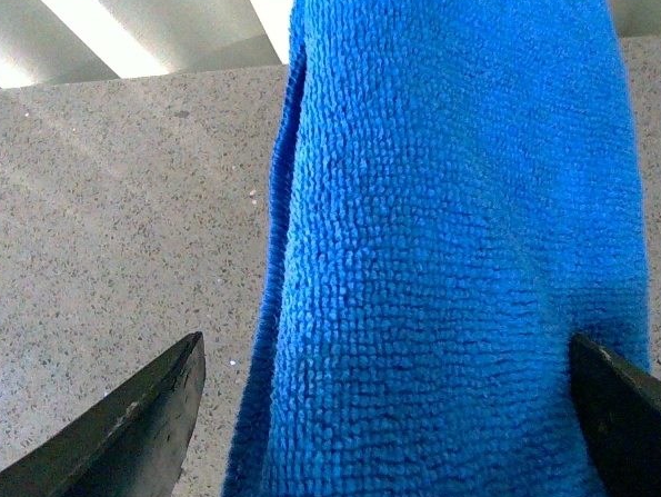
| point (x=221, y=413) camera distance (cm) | 24.7 |
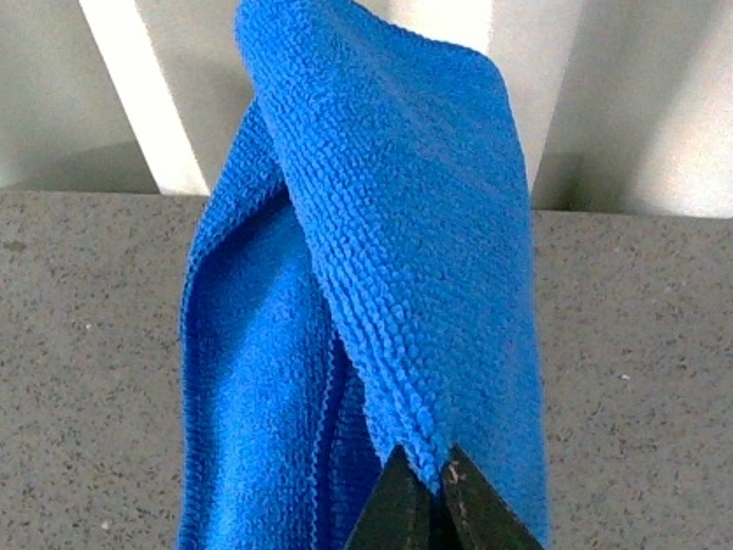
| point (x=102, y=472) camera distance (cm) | 31.6 |
